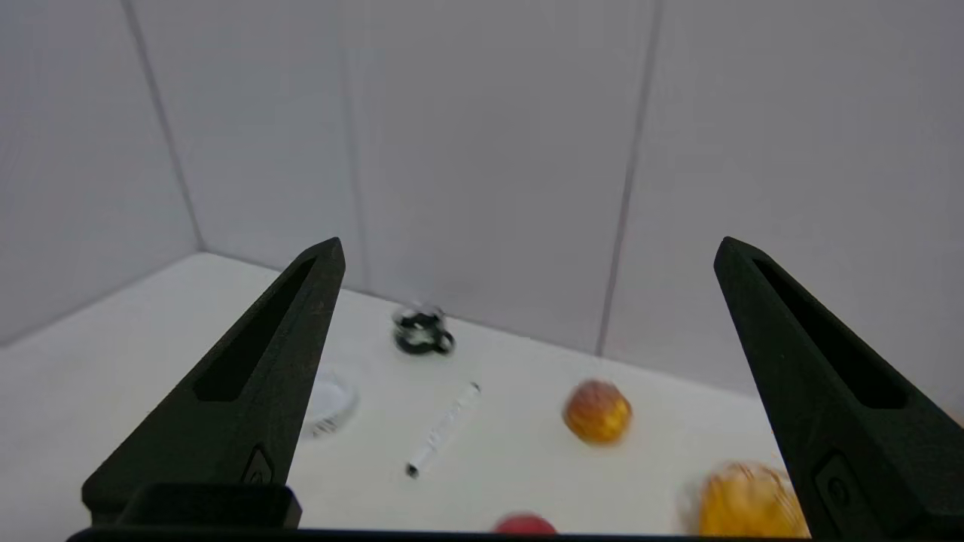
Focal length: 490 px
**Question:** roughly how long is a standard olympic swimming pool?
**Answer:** 50 metres

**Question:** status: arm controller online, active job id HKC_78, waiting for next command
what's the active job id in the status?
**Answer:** HKC_78

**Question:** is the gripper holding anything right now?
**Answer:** no, the jaws are open and there's nothing between them.

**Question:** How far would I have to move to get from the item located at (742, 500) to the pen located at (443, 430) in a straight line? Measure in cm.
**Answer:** 32.4 cm.

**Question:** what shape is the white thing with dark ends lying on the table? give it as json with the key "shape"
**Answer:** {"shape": "long thin cylinder"}

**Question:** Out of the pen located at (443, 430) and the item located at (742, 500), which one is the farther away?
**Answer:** The pen.

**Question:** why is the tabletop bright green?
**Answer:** the tabletop isn't green, it's white.

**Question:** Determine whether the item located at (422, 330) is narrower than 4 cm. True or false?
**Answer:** False.

